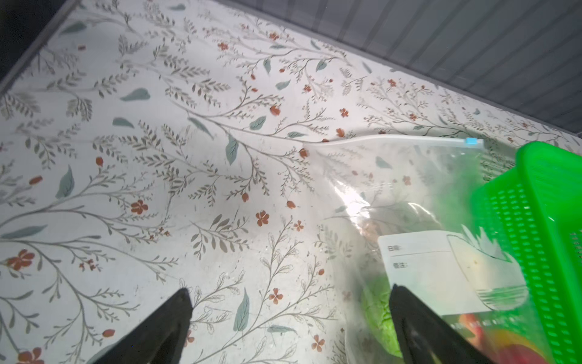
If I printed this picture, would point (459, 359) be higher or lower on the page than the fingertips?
lower
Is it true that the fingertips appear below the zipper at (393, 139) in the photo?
yes
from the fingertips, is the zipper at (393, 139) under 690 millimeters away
yes
